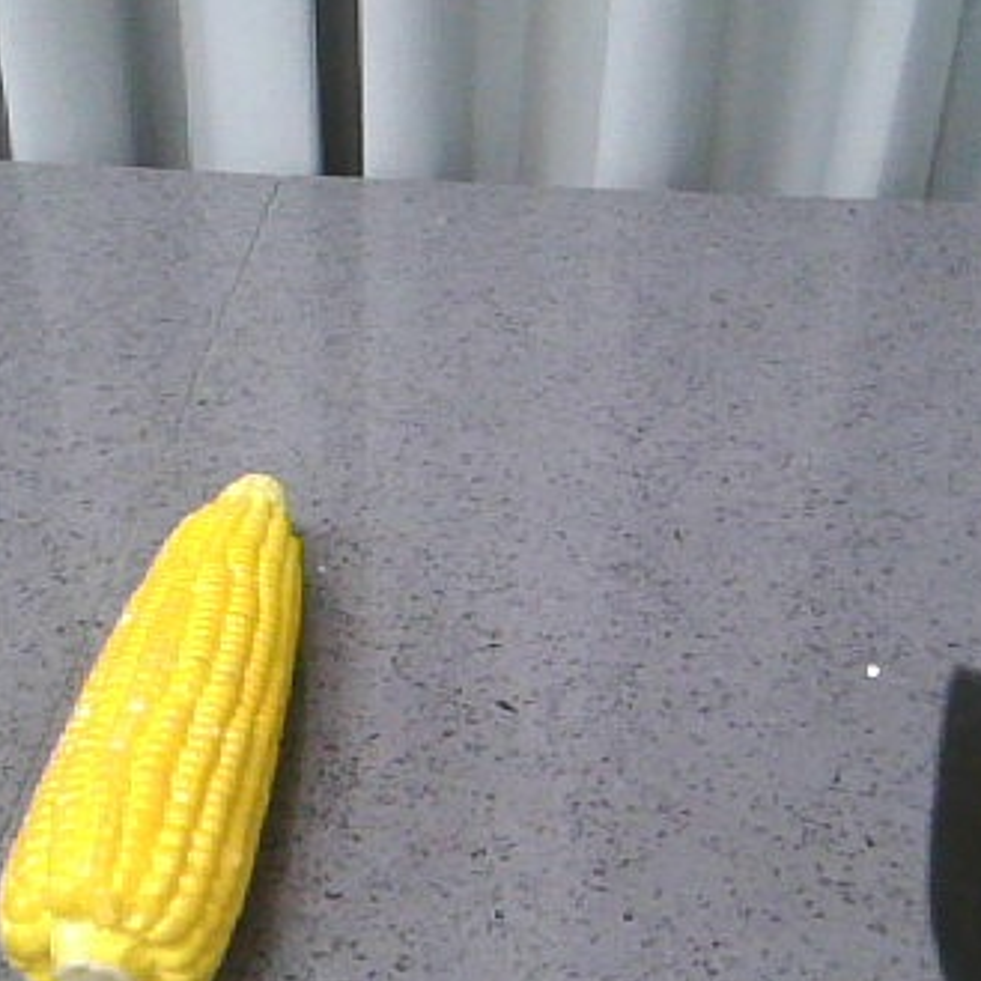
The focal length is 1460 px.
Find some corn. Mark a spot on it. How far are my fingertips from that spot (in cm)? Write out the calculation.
Where the fingertips would meet: pixel (475, 839), depth ≈ 11.7 cm
Corn: pixel (171, 743), depth ≈ 32.9 cm
Forward = object depth − fingertip depth = 32.9 − 11.7 = 21.2 cm
Right of the fingertips ≈ -6.3 cm
Down from the fingertips ≈ 3.7 cm
Distance = √(forward² + right² + down²) = √(21.2² + (-6.3)² + 3.7²) = 22.4 cm
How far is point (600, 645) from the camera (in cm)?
42.9
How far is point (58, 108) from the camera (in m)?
0.715
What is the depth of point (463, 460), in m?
0.508
